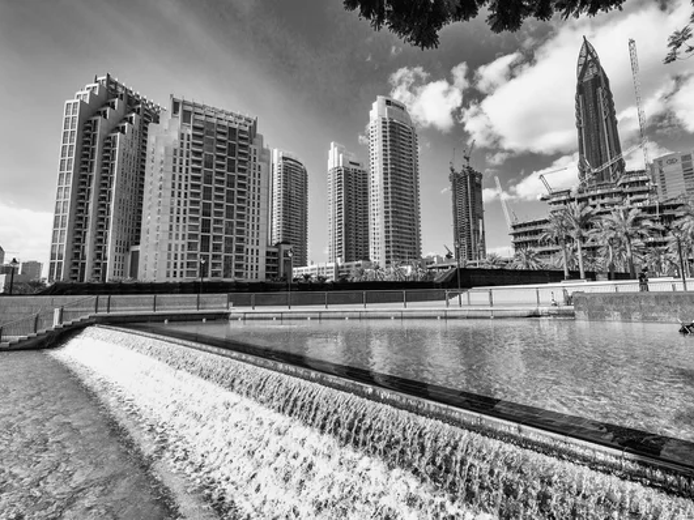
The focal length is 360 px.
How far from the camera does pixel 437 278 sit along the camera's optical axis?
36931mm

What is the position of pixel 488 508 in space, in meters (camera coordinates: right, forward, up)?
(1.31, 3.26, -2.30)

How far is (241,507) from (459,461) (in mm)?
2896

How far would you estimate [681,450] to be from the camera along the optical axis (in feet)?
8.68

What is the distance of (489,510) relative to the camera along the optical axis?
324 cm

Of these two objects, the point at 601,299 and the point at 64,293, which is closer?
the point at 601,299

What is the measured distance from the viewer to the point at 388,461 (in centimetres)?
418

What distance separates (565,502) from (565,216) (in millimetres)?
46733

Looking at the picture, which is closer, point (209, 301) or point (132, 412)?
point (132, 412)

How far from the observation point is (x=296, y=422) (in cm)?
552

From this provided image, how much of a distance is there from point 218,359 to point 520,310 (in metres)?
17.9

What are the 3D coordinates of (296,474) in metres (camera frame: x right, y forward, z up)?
(-0.69, 4.87, -2.94)

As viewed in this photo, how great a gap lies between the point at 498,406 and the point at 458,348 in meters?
5.88

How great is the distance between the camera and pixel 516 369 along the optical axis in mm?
6778

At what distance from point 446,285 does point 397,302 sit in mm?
9943

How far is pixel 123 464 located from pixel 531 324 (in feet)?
52.5

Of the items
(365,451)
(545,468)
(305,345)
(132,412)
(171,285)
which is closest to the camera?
(545,468)

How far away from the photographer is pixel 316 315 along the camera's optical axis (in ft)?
76.9

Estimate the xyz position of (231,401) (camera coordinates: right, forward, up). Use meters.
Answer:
(-2.23, 6.95, -2.76)

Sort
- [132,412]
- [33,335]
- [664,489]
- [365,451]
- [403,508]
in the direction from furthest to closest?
[33,335] > [132,412] > [365,451] > [403,508] > [664,489]

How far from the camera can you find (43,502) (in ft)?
15.2

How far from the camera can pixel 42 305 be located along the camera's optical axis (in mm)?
27222

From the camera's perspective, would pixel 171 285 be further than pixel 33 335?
Yes
